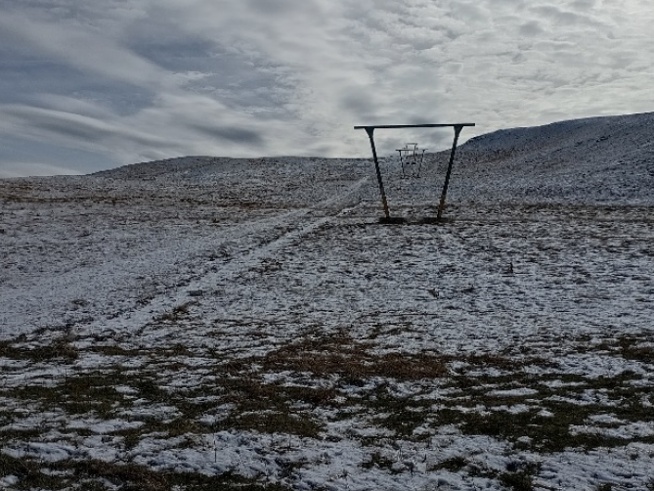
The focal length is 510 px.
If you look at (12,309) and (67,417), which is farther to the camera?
(12,309)

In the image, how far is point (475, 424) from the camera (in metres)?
6.76

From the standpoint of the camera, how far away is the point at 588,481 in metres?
5.31

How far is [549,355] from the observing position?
9466 mm

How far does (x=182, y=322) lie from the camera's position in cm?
1259

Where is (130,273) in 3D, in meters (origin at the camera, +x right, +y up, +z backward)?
(-6.88, -0.97, -17.77)

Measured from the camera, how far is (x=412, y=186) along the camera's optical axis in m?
51.2

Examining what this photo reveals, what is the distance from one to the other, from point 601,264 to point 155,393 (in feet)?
46.7

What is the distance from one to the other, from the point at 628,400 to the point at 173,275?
46.0 ft

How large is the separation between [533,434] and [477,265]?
449 inches

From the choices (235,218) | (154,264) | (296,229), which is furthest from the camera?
(235,218)

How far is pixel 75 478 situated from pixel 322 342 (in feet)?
19.1

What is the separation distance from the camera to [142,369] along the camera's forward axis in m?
9.26

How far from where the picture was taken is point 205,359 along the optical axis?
974 centimetres

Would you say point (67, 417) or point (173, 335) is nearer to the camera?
point (67, 417)

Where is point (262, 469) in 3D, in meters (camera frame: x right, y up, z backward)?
(-0.72, -2.50, -5.72)

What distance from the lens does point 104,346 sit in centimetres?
1078

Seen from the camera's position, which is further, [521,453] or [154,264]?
[154,264]

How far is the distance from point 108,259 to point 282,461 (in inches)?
662

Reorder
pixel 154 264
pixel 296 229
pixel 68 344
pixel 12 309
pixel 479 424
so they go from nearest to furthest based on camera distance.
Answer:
pixel 479 424 → pixel 68 344 → pixel 12 309 → pixel 154 264 → pixel 296 229

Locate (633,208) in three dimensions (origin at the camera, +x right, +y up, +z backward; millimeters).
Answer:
(16933, 2027, -29118)

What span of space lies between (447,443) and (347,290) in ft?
29.6

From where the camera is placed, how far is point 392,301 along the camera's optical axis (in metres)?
14.1
